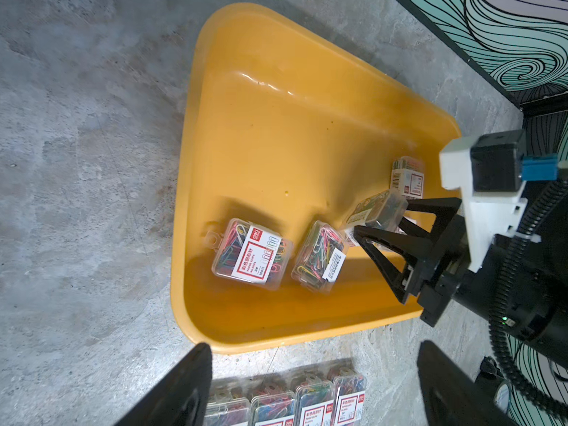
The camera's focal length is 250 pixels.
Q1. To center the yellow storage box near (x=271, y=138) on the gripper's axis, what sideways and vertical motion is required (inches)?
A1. left 1.8; up 1.3

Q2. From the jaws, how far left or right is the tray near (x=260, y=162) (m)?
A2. left 0.057

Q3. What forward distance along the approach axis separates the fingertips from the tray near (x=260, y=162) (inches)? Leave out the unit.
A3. 7.6

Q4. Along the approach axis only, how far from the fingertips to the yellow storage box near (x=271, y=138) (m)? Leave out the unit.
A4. 0.210

